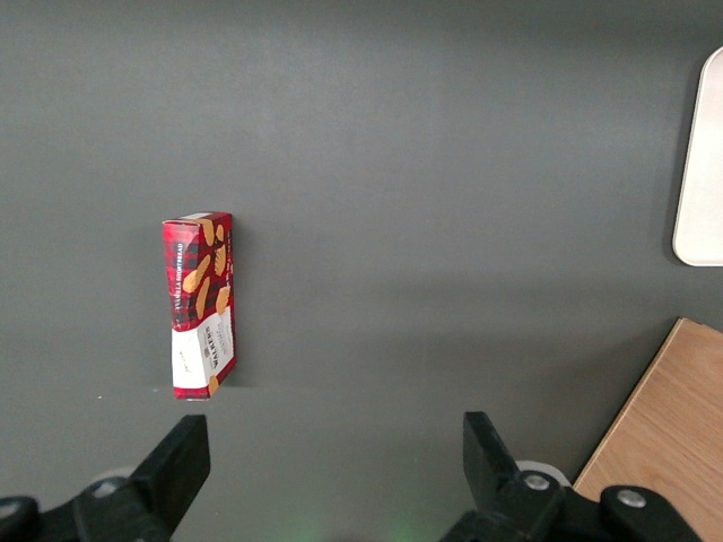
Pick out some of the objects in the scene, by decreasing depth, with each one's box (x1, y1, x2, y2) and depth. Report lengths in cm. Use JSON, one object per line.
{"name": "brown wooden board", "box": [574, 318, 723, 541], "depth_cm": 52.3}
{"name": "red shortbread cookie box", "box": [163, 212, 236, 400], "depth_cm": 45.7}

